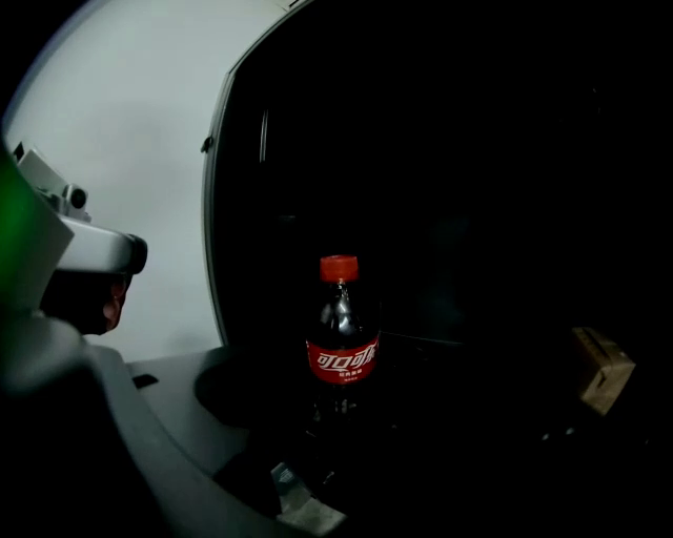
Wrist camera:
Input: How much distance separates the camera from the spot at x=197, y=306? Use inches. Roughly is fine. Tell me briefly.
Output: The camera sees the spot at x=197, y=306 at a depth of 13 in.
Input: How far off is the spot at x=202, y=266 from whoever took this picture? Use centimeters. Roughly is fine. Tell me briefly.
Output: In this image, the depth of the spot at x=202, y=266 is roughly 35 cm.
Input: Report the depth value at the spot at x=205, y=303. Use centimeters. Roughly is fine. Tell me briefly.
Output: In this image, the depth of the spot at x=205, y=303 is roughly 36 cm.
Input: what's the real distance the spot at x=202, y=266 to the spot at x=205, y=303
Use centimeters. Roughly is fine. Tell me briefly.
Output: The 3D distance between the spot at x=202, y=266 and the spot at x=205, y=303 comes to 10 cm.
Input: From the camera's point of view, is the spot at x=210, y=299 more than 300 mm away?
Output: Yes.
